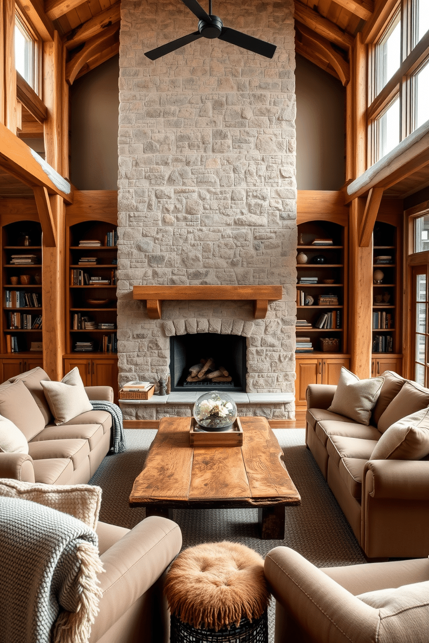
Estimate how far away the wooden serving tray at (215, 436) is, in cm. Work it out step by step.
Opposite edges: (189, 432), (242, 432)
Real size ≈ 38.5 cm
Apparent size = 242 − 189 = 53 px
Focal length ≈ 440 px
Distance = focal length × real size / apparent size = 440 × 38.5 / 53 = 319.6 cm
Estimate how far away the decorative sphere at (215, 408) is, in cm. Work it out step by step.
Opposite edges: (192, 411), (237, 411)
Real size ≈ 32.8 cm
Apparent size = 237 − 192 = 45 px
Distance = focal length × real size / apparent size = 440 × 32.8 / 45 = 320.7 cm
